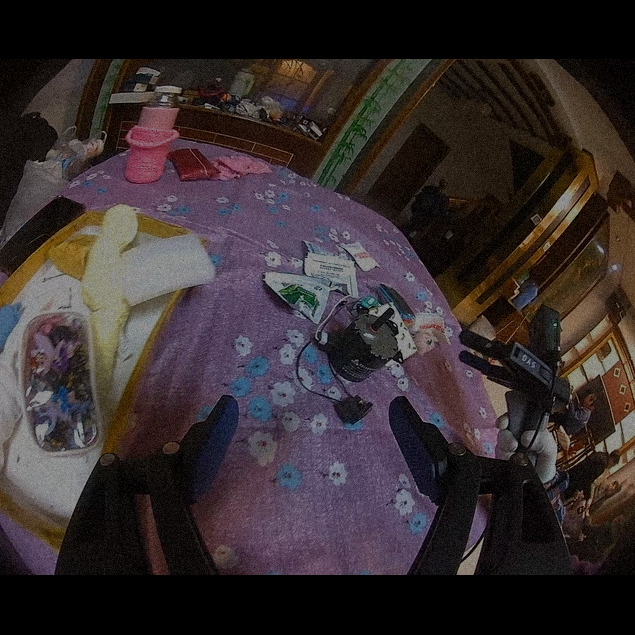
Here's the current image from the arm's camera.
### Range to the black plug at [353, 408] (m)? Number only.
0.223

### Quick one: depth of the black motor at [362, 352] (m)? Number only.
0.231

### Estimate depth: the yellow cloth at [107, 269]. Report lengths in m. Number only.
0.144

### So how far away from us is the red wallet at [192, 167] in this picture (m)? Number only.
0.354

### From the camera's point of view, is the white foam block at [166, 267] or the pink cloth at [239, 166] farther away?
pink cloth

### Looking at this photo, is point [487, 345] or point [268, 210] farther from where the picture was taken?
point [268, 210]

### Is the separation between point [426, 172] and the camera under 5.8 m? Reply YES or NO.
YES

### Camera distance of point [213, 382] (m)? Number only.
0.185

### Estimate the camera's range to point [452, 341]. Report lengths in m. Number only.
0.455

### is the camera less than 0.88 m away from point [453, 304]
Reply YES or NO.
NO

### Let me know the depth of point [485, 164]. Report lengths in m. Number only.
3.014

